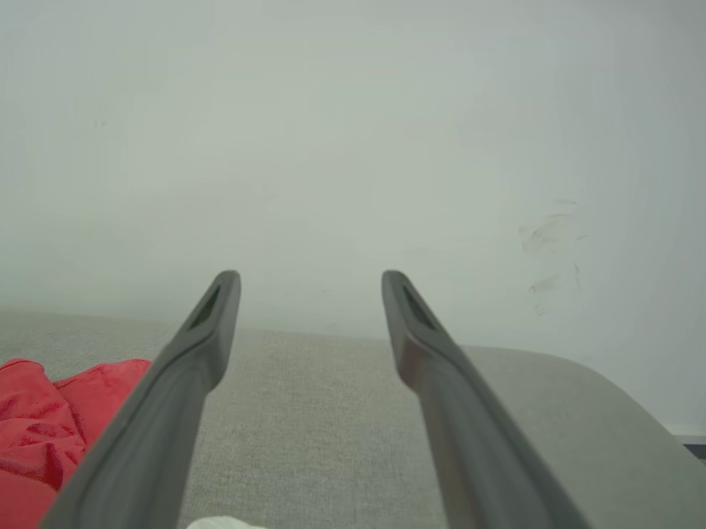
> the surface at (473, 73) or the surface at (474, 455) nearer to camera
the surface at (474, 455)
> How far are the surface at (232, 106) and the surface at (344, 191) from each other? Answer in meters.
0.219 m
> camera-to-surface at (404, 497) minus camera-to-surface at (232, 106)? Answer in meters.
-0.274 m
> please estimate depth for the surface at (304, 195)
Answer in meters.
0.584 m
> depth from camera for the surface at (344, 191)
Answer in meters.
0.585 m
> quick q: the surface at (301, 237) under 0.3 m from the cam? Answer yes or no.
no
